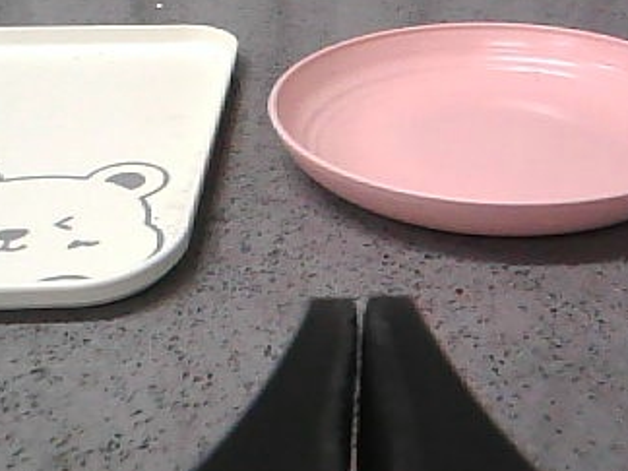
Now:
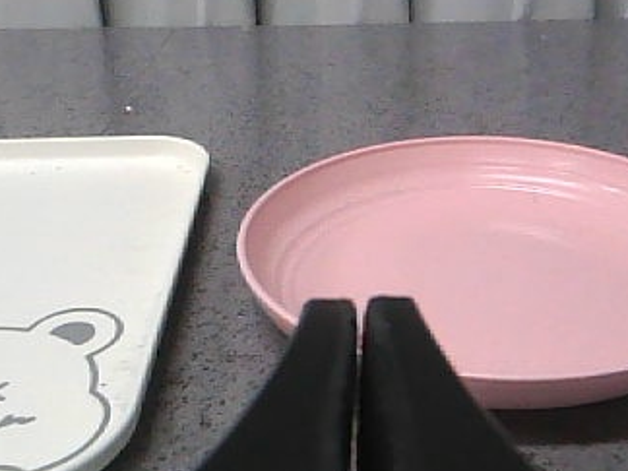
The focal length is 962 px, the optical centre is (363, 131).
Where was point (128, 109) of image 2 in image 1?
[159, 5]
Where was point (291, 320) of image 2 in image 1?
[319, 162]
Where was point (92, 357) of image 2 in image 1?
[144, 198]
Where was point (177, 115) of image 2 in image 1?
[205, 9]
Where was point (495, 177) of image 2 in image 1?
[501, 59]
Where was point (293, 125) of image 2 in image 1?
[314, 20]
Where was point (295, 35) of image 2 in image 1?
out of view
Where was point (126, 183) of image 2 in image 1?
[163, 65]
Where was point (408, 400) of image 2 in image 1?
on the gripper
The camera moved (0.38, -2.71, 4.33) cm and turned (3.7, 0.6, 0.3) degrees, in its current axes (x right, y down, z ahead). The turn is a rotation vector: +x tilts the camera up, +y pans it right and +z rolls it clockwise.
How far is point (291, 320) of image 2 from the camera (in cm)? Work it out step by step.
Same point in image 1: (319, 162)
Lens distortion: small
With the camera's turn undone = (319, 162) rotated by (-3.7, -0.6, -0.3) degrees = (309, 225)
Shift in y = 225 - 320 = -95 px
Pixels from centre = 225 - 131 = 94 px
Depth = (focal length * move down - pixels from centre * move ahead) / shift = (962 * (-2.71) - 94 * 4.33) / (-95) = (-2607.02 - 407.02) / (-95) = -3014.04 / (-95) = 31.7 cm
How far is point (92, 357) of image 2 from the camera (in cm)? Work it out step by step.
Same point in image 1: (144, 198)
Lens distortion: small
With the camera's turn undone = (144, 198) rotated by (-3.7, -0.6, -0.3) degrees = (132, 262)
Shift in y = 262 - 357 = -95 px
Pixels from centre = 262 - 131 = 131 px
Depth = (focal length * move down - pixels from centre * move ahead) / shift = (962 * (-2.71) - 131 * 4.33) / (-95) = (-2607.02 - 567.23) / (-95) = -3174.25 / (-95) = 33.4 cm
